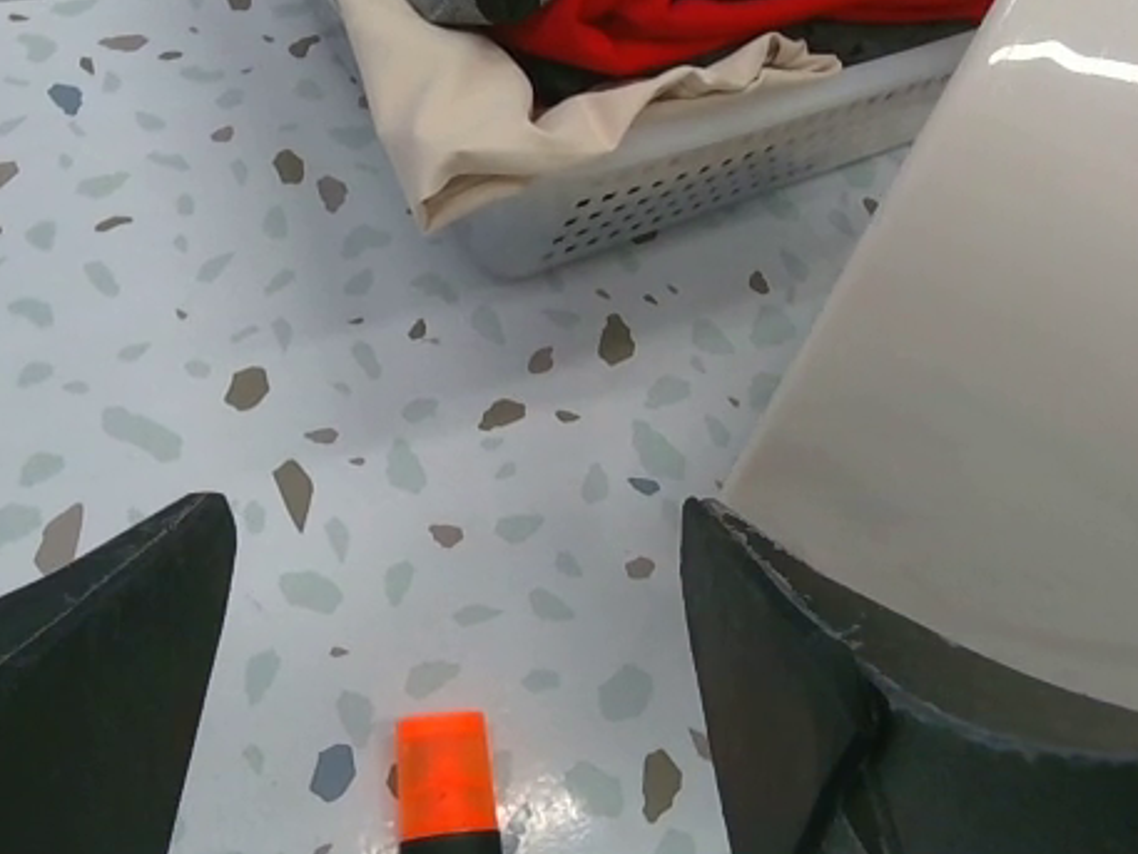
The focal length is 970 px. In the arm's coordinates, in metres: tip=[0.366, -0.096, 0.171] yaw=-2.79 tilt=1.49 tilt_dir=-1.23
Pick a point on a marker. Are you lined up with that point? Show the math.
Marker: at (451, 850)
Spot straight below the gripper: (417, 773)
Error right in the image ≈ 0.010 m
Error up in the image ≈ -0.020 m
Image right, in the arm's axes = (cos(yaw), sin(yaw)) = (cos(-2.79), sin(-2.79)) = (-0.939, -0.344)
Image up, in the arm's axes = (-sin(yaw), cos(yaw)) = (0.344, -0.939)
Move = error right × image right + error up × image up = 0.010 × (-0.939, -0.344) + (-0.020) × (0.344, -0.939) = (-0.016, 0.015) m
New position = tip + move = (0.366, -0.096) + (-0.016, 0.015) = (0.350, -0.081) m
Length of the move = √((-0.016)² + 0.015²) = 0.022 m
Lined up (within 0.02 m)? 0.022 ≥ 0.02, so no
